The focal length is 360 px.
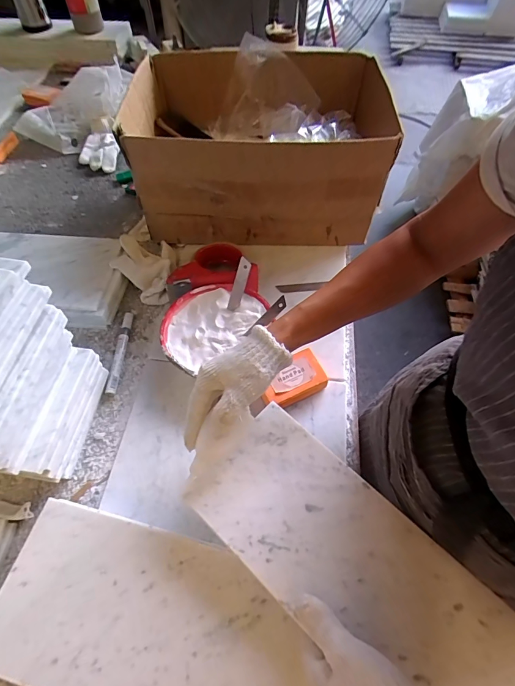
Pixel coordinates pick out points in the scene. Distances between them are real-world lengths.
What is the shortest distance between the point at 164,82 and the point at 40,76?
0.722 metres

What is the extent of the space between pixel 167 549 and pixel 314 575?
160 millimetres

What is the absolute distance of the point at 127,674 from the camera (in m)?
0.342

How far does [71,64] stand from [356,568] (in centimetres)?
147.4

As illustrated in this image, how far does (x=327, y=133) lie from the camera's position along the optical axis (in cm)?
63.1

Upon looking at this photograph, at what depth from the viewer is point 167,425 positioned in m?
0.512

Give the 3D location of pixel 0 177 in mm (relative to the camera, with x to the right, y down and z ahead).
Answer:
(-602, -389, 852)

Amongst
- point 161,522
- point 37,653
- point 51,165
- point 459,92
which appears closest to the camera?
point 37,653

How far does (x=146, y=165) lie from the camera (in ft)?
1.820

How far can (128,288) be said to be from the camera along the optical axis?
25.46 inches

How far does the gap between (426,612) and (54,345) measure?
0.463 metres

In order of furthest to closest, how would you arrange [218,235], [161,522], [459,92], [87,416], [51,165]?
[459,92] > [51,165] > [218,235] > [87,416] > [161,522]

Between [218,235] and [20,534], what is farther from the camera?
[218,235]

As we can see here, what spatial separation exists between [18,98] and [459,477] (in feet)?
4.293

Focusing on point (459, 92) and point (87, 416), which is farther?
point (459, 92)

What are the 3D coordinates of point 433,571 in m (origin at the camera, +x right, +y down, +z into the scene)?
(0.178, 0.232, 0.368)

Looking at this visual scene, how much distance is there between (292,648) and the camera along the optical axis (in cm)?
34.9

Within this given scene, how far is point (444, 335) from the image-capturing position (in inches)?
55.83

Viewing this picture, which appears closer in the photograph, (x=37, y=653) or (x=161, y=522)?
(x=37, y=653)

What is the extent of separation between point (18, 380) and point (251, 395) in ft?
0.741

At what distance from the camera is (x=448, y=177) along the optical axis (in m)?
1.490

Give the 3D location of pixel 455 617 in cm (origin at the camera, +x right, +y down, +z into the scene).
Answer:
(19.1, 26.3, 34.9)

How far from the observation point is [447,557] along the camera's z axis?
14.86 inches
